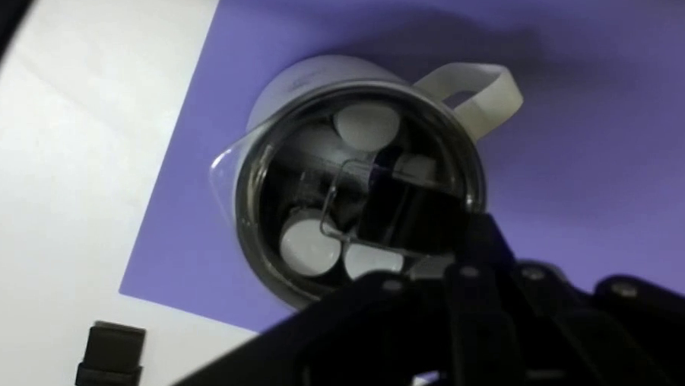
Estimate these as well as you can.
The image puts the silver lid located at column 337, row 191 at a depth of 18.9 centimeters.
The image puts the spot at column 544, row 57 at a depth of 27.5 centimeters.
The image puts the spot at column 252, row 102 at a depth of 26.6 centimeters.
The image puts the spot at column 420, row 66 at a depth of 27.0 centimeters.
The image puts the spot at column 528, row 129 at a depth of 28.6 centimeters.
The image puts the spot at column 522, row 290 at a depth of 12.0 centimeters.
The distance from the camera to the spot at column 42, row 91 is 25.5 centimeters.
